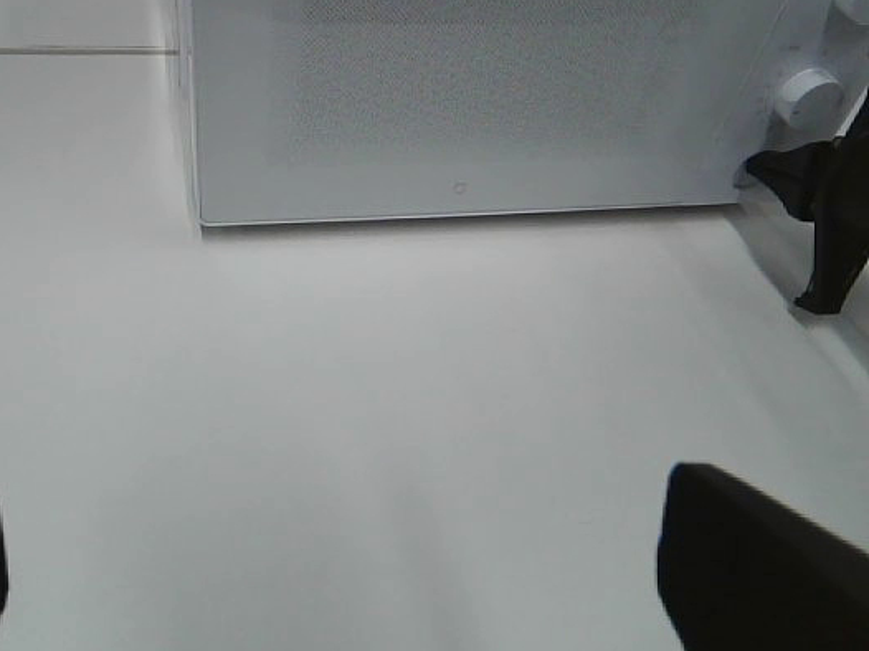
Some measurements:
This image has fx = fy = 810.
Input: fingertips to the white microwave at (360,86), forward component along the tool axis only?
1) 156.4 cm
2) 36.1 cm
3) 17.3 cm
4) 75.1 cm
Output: 2) 36.1 cm
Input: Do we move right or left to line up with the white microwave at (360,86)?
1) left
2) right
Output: 2) right
